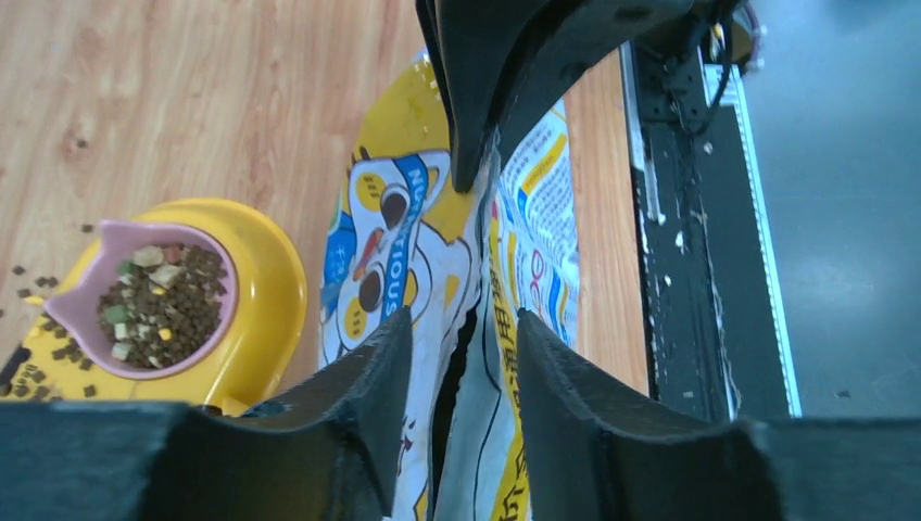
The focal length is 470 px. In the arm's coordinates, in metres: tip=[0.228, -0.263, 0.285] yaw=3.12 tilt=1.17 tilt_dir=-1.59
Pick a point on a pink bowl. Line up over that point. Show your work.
Pink bowl: at (68, 306)
Where the gripper would land: (467, 372)
Gap right in the picture: about -0.310 m
Gap up in the picture: about 0.042 m
Picture right, in the arm's axes = (cos(yaw), sin(yaw)) = (cos(3.12), sin(3.12)) = (-1.000, 0.022)
Picture up, in the arm's axes = (-sin(yaw), cos(yaw)) = (-0.022, -1.000)
Move = gap right * picture right + gap up * picture up = -0.310 * (-1.000, 0.022) + 0.042 * (-0.022, -1.000) = (0.309, -0.049) m
New position = tip + move = (0.228, -0.263) + (0.309, -0.049) = (0.537, -0.312) m
Distance to move = sqrt(0.309^2 + (-0.049)^2) = 0.313 m
Lined up before moving (within 0.02 m)? 0.313 >= 0.02, so no
